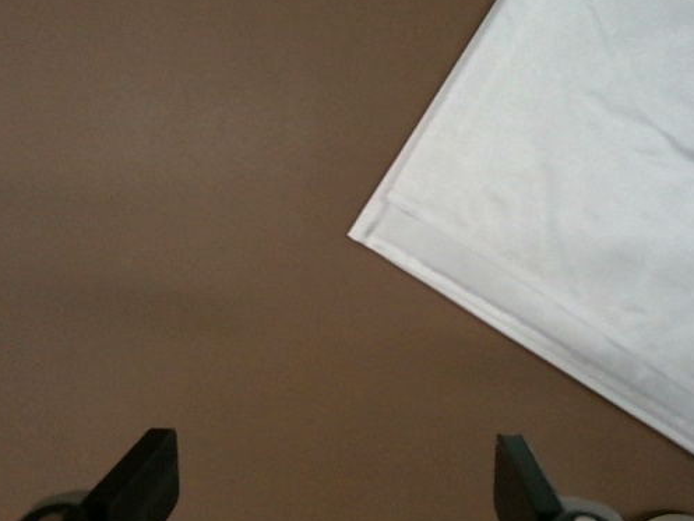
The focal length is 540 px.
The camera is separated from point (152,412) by 18 in.
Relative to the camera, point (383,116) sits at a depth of 16 in.
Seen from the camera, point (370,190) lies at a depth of 17 in.
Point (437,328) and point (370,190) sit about 5 in from each other.
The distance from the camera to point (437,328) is 17 in.
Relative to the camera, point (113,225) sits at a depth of 18 in.
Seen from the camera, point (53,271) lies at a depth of 18 in.
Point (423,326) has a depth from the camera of 17 in.
